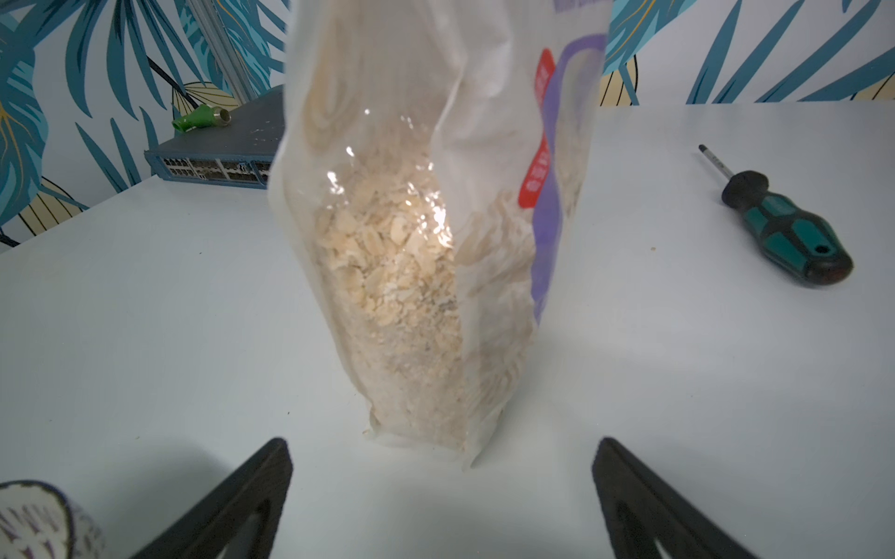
Projected onto the approach axis, the distance from the fingertips to the green-handled screwdriver at (x=797, y=239) comes to 113 mm.
Seen from the wrist camera, the green-handled screwdriver at (x=797, y=239) is offset from the fingertips by 209 mm right.
